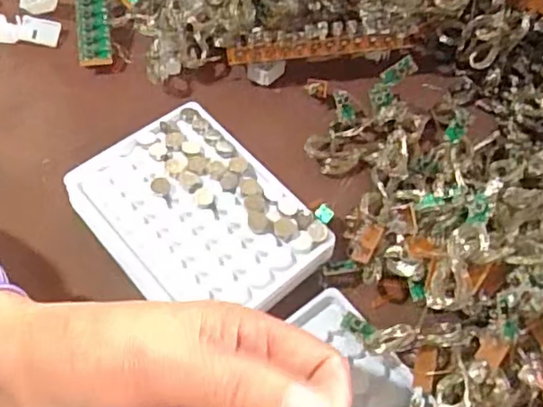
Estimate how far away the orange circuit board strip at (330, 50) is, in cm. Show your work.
Opposite edges: (226, 55), (412, 43)
True span: about 12.8 cm
Span in pixels = sqrt((412 - 226)^2 + (55 - 43)^2) = 186 px
Focal length: about 580 px
Distance = focal length * true span / span in pixels = 580 * 12.8 / 186 = 39.9 cm
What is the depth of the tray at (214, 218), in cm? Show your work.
Opposite edges: (115, 143), (276, 303)
True span: about 13.1 cm
Span in pixels = sqrt((276 - 115)^2 + (303 - 143)^2) = 227 px
Distance = focal length * true span / span in pixels = 580 * 13.1 / 227 = 33.5 cm
